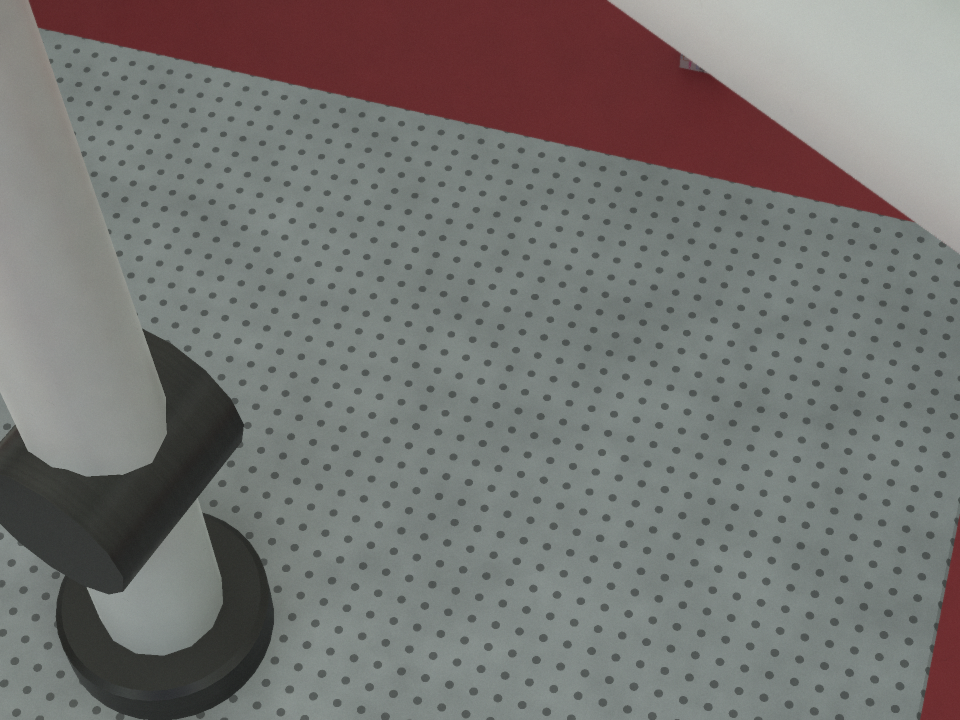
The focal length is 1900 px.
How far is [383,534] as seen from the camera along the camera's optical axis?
111.2cm

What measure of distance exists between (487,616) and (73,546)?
0.906 ft

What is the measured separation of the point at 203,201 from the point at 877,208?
1.34 meters

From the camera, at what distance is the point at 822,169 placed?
95.91 inches

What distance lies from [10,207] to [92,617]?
387mm

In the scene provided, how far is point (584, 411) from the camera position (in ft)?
3.79

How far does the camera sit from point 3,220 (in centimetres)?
72.3

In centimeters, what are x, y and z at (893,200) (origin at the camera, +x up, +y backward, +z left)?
(3.6, -42.4, -9.2)

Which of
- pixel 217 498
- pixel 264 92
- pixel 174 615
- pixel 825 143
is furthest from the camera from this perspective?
pixel 264 92

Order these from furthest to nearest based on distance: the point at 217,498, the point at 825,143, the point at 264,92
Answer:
the point at 264,92 → the point at 217,498 → the point at 825,143

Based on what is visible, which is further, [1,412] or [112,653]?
[1,412]

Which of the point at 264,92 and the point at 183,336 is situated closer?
the point at 183,336

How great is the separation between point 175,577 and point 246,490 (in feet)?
0.53

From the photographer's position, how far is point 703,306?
1.20 metres

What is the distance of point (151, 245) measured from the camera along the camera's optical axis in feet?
4.04

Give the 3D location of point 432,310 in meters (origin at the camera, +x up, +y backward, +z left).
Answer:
(0.031, -1.200, 0.030)

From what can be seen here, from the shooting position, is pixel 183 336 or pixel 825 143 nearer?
pixel 825 143

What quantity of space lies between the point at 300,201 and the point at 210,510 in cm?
23.5

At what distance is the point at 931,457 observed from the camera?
1133mm

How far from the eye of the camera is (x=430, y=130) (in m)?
1.28

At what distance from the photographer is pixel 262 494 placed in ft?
3.70

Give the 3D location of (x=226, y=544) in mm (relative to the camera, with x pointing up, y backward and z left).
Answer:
(-104, -1071, 143)

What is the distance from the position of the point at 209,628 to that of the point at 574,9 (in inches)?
67.05
